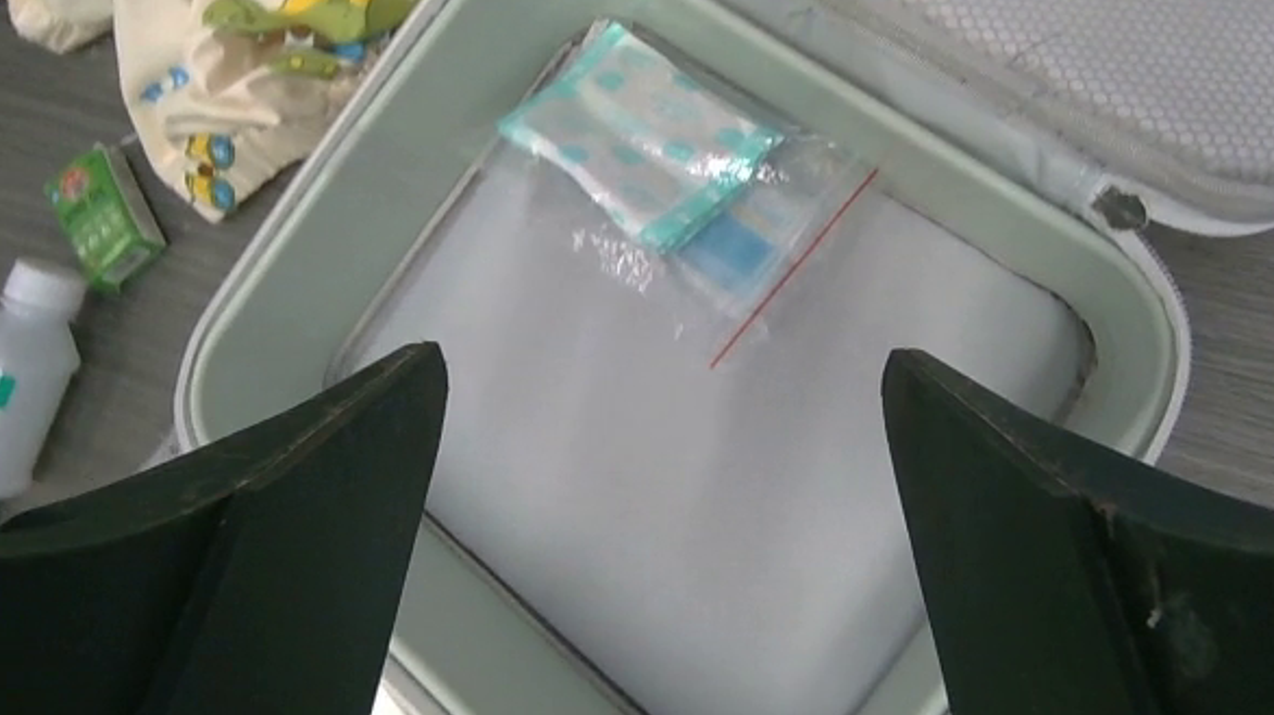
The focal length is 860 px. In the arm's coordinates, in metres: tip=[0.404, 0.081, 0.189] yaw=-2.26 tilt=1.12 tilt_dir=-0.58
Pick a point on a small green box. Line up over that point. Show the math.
Small green box: at (111, 231)
Going straight down, the gripper lands at: (767, 417)
Offset right in the picture ≈ -0.294 m
Offset up in the picture ≈ 0.086 m
Picture right, in the arm's axes = (cos(yaw), sin(yaw)) = (cos(-2.26), sin(-2.26)) = (-0.636, -0.772)
Picture up, in the arm's axes = (-sin(yaw), cos(yaw)) = (0.772, -0.636)
Move = offset right * picture right + offset up * picture up = -0.294 * (-0.636, -0.772) + 0.086 * (0.772, -0.636) = (0.253, 0.172) m
New position = tip + move = (0.404, 0.081) + (0.253, 0.172) = (0.657, 0.253) m
Length of the move = sqrt(0.253^2 + 0.172^2) = 0.306 m
Lined up before moving (within 0.02 m)? 0.306 >= 0.02, so no
